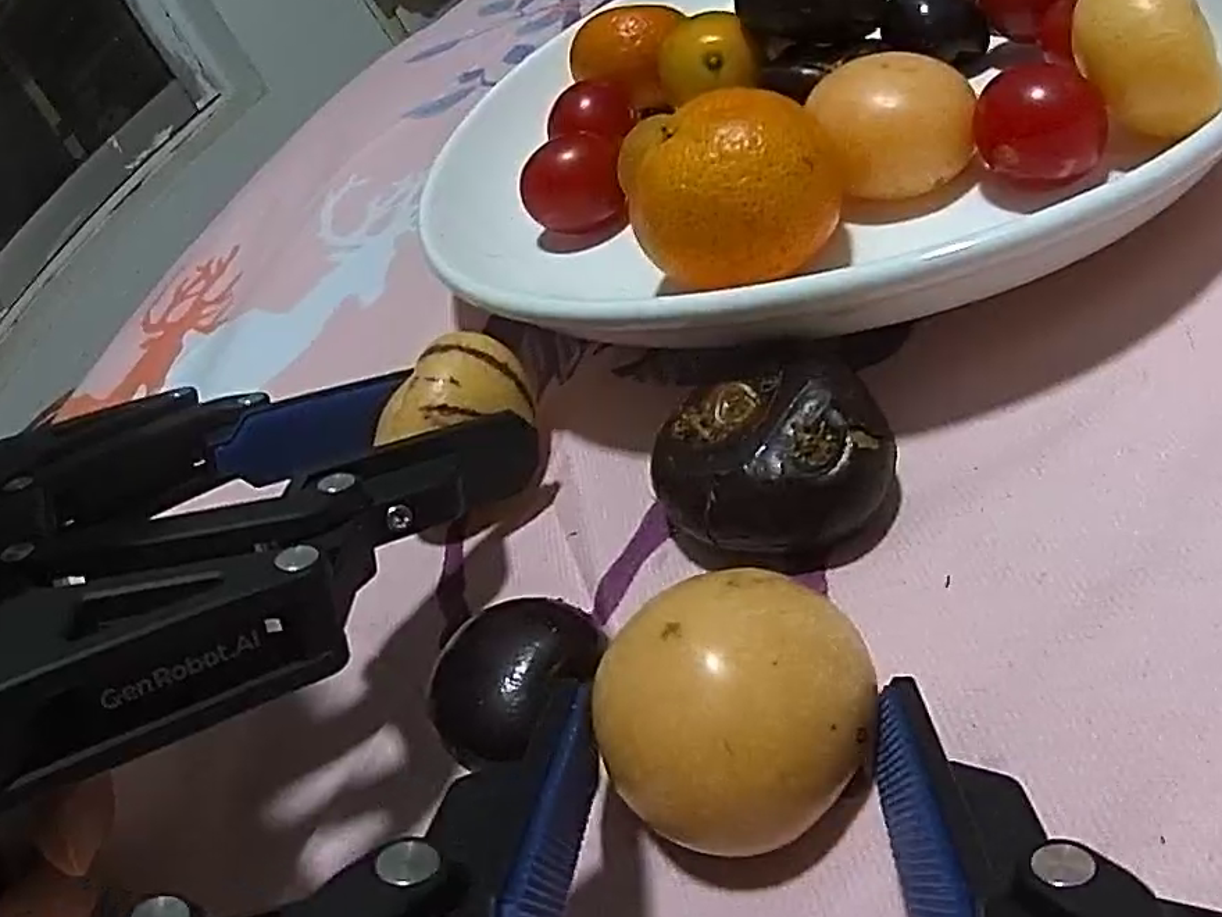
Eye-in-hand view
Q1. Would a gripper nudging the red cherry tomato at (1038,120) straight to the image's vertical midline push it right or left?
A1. left

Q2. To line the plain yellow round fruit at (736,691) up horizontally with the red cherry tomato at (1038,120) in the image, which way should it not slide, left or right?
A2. left

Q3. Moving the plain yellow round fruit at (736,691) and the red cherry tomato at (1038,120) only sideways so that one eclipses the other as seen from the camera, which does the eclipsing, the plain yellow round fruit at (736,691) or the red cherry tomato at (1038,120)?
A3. the plain yellow round fruit

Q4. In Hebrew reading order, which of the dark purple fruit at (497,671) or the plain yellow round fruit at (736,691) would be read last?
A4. the dark purple fruit

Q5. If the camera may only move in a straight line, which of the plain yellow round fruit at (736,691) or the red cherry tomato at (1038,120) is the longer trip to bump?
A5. the red cherry tomato

